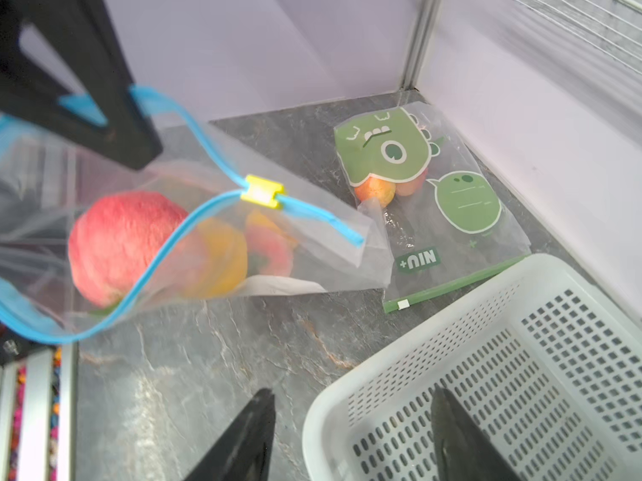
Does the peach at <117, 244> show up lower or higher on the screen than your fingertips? Higher.
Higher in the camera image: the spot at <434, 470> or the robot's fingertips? The robot's fingertips.
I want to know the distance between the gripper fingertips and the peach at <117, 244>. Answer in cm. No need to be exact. Roughly 13 centimeters.
